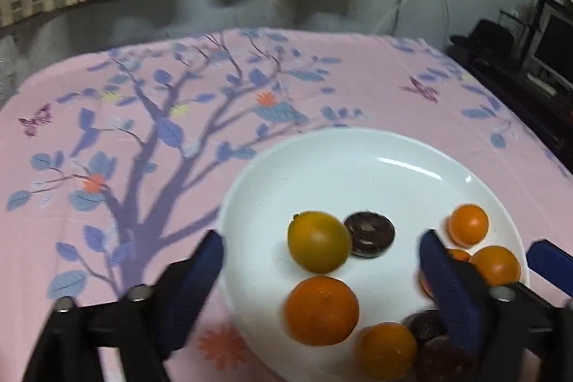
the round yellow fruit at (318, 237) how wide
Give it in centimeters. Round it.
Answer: A gripper closing on the round yellow fruit at (318, 237) needs an opening of about 4 cm.
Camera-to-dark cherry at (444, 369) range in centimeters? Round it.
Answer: The range from the camera to the dark cherry at (444, 369) is 11 cm.
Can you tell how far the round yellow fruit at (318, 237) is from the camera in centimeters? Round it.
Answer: The distance from the camera to the round yellow fruit at (318, 237) is 17 cm.
